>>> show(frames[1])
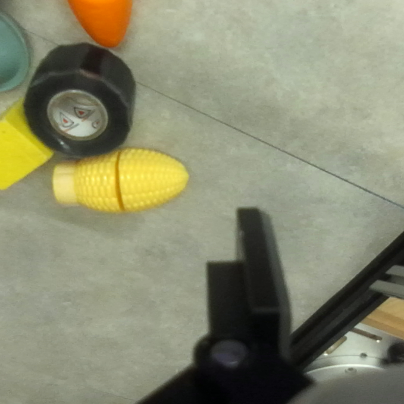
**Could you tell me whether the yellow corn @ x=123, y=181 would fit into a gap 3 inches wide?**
yes

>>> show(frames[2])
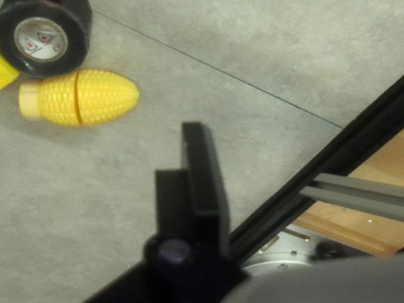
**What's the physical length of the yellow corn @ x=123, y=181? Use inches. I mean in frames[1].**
3 inches

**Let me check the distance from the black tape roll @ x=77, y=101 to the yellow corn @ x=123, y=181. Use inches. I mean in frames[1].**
2 inches

